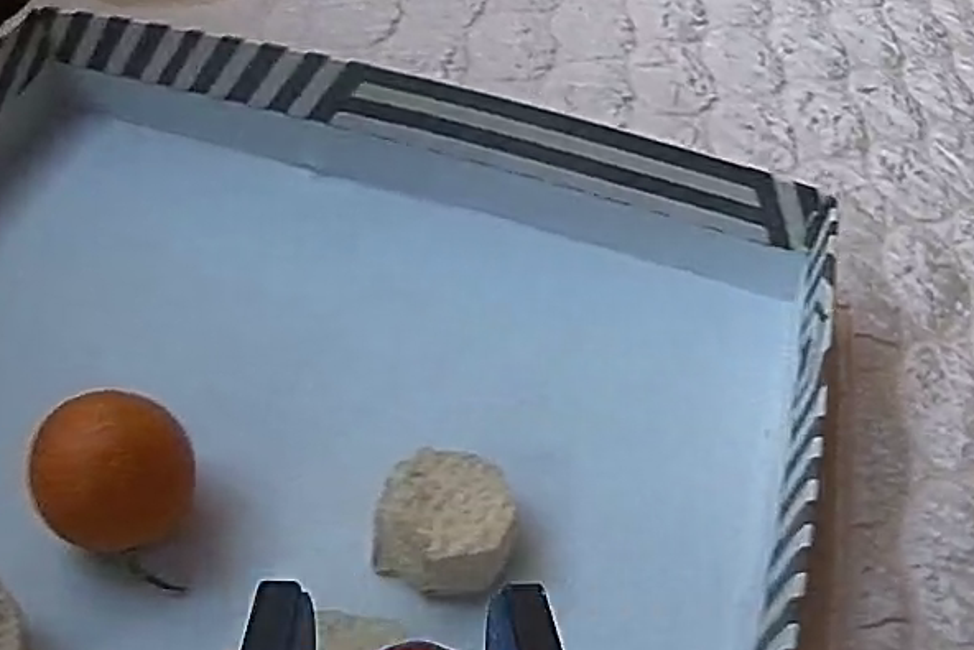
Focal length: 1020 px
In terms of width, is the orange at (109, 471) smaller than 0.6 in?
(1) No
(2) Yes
(1)
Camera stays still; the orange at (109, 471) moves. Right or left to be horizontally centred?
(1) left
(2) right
(2)
